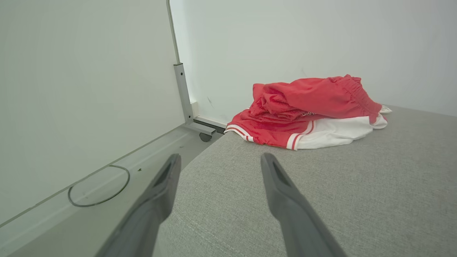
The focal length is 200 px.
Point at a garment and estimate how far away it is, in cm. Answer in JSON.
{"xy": [307, 111], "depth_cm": 31.4}
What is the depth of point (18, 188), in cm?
57.1
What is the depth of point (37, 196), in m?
0.617
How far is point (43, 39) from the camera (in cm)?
52.6
